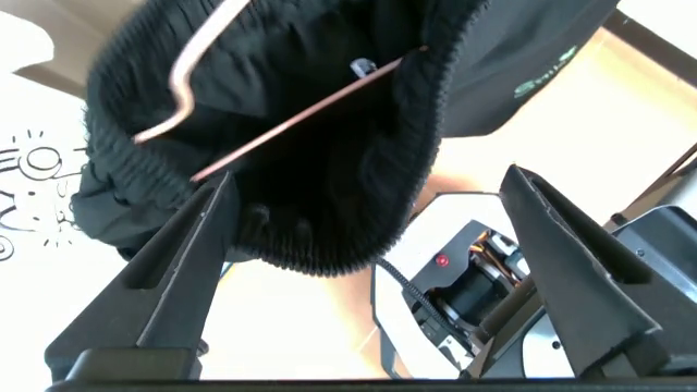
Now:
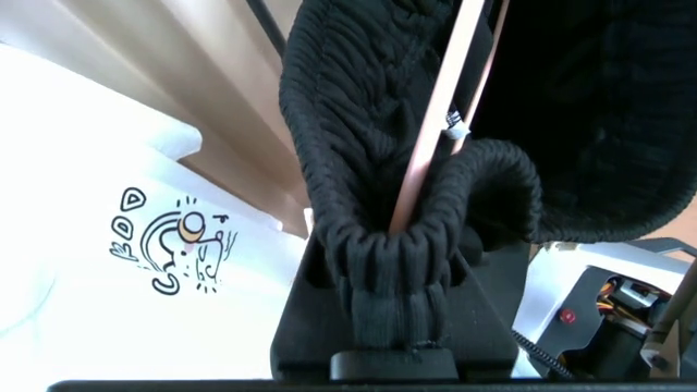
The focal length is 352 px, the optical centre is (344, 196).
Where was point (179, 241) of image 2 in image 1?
[23, 180]
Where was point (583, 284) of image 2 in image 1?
[463, 234]
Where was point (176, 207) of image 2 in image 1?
[13, 143]
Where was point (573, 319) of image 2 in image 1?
[446, 263]
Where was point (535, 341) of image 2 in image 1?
[410, 279]
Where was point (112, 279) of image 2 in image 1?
out of view
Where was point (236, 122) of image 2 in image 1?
[112, 17]
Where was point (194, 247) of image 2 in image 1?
[48, 184]
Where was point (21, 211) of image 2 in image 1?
out of view
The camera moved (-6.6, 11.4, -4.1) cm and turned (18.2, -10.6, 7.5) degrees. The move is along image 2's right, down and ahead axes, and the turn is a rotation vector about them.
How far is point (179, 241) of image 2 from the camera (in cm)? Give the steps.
Match in image 1: (23, 180)
Lens distortion: small
With the camera's turn undone = (23, 180) rotated by (-18.2, 10.6, -7.5) degrees = (121, 324)
Disparity in y = 324 - 241 = 83 px
Pixels from centre = 324 - 196 = 128 px
Depth = (focal length × move down - pixels from centre × move ahead) / disparity = (352 × 11.4 - 128 × (-4.1)) / 83 = (4012.8 - (-524.8)) / 83 = 4537.6 / 83 = 54.7 cm
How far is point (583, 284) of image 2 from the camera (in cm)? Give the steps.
Match in image 1: (463, 234)
Lens distortion: small
With the camera's turn undone = (463, 234) rotated by (-18.2, 10.6, -7.5) degrees = (569, 340)
Disparity in y = 340 - 284 = 56 px
Pixels from centre = 340 - 196 = 144 px
Depth = (focal length × move down - pixels from centre × move ahead) / disparity = (352 × 11.4 - 144 × (-4.1)) / 56 = (4012.8 - (-590.4)) / 56 = 4603.2 / 56 = 82.2 cm
